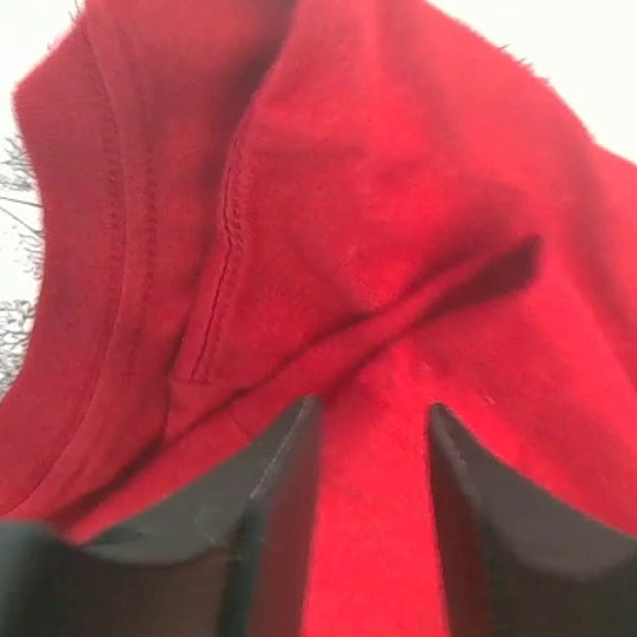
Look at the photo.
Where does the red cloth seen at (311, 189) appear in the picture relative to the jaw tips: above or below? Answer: above
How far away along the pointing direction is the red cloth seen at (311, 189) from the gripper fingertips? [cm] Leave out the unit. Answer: 3.4
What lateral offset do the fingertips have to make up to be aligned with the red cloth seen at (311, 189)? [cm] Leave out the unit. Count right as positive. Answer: -1.2
